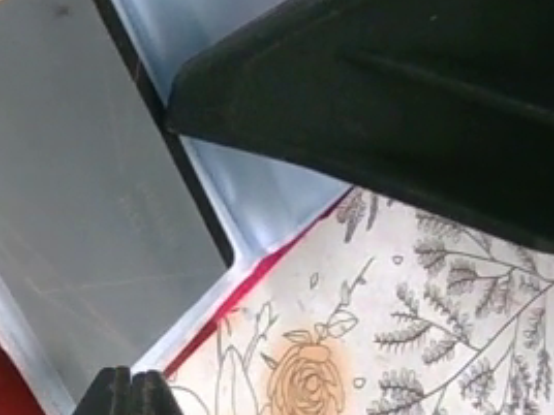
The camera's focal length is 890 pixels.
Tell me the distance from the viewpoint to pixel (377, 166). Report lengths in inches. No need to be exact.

Maybe 7 inches.

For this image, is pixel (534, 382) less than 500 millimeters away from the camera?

Yep

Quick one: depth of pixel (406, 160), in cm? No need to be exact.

Approximately 18 centimeters.

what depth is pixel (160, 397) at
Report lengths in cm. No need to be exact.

Approximately 12 centimeters.

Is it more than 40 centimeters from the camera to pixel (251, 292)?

Nope

